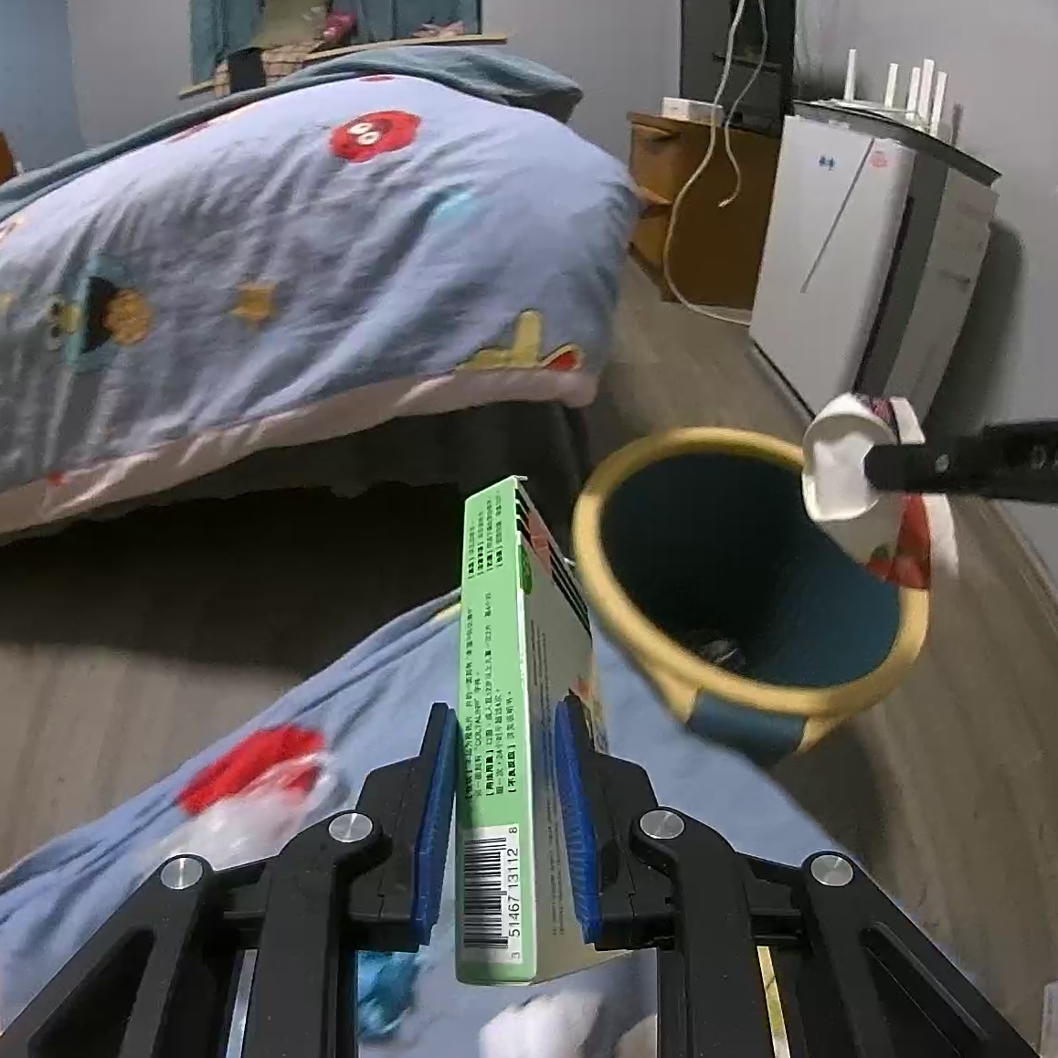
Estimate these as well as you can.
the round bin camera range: 51.6 cm
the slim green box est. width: 2.8 cm
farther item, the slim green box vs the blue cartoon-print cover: the blue cartoon-print cover
